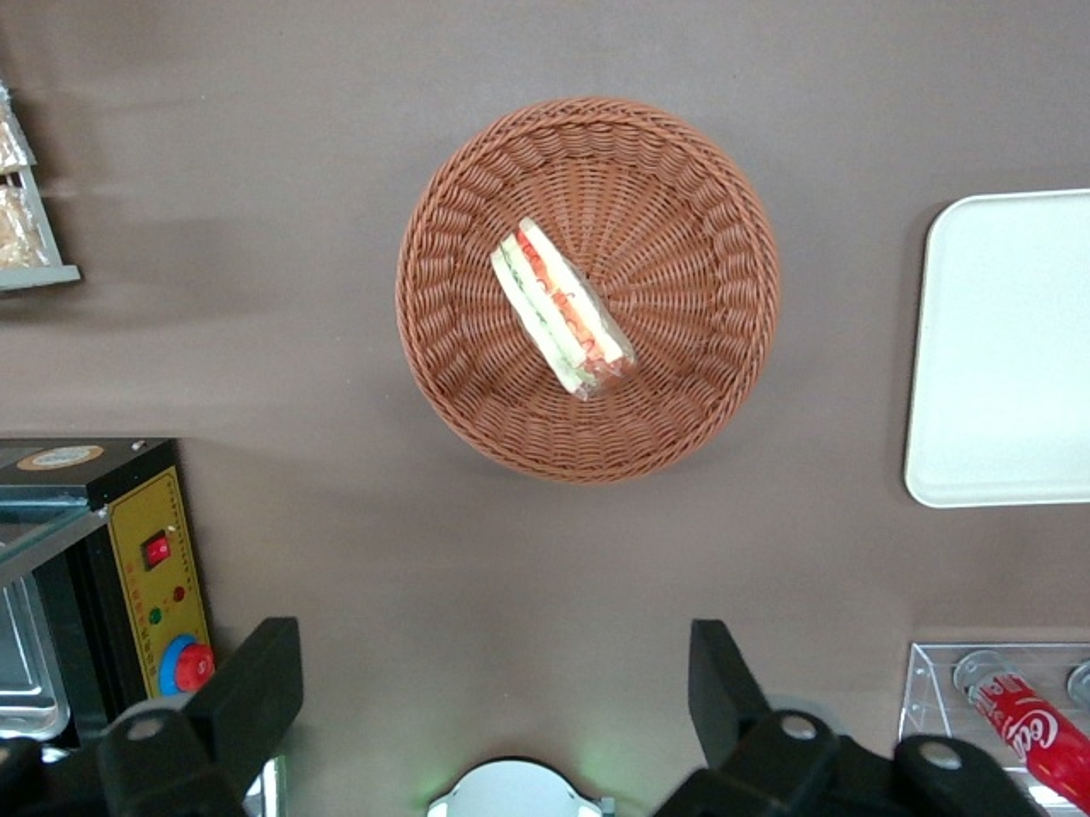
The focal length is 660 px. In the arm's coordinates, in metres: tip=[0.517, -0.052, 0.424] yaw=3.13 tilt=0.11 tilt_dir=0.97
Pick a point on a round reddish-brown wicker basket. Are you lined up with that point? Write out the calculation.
Round reddish-brown wicker basket: at (631, 191)
Going straight down, the gripper lands at: (562, 352)
Gap right in the image ≈ 0.055 m
Gap up in the image ≈ 0.131 m
Image right, in the arm's axes = (cos(yaw), sin(yaw)) = (cos(3.13), sin(3.13)) = (-1.000, 0.012)
Image up, in the arm's axes = (-sin(yaw), cos(yaw)) = (-0.012, -1.000)
Move = gap right * image right + gap up * image up = 0.055 * (-1.000, 0.012) + 0.131 * (-0.012, -1.000) = (-0.057, -0.130) m
New position = tip + move = (0.517, -0.052) + (-0.057, -0.130) = (0.460, -0.182) m
Length of the move = sqrt((-0.057)^2 + (-0.130)^2) = 0.142 m
Lined up (within 0.02 m)? 0.142 >= 0.02, so no
